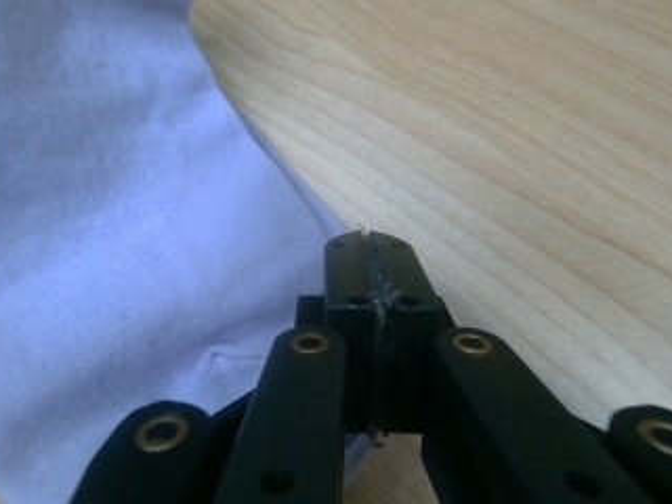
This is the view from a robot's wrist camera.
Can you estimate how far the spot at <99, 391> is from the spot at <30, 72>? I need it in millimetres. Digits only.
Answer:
101
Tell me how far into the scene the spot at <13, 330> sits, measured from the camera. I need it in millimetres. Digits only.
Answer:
94
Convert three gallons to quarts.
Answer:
Three gallons is 12 quarts.
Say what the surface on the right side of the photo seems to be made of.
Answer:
Wood, or a wood-look laminate
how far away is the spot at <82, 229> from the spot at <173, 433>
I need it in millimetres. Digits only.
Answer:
74
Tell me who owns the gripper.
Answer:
Can't tell from the photo
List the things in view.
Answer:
Light purple-blue fabric, black gripper, wood-grain surface
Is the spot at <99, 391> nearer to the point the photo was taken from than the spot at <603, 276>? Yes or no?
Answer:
yes
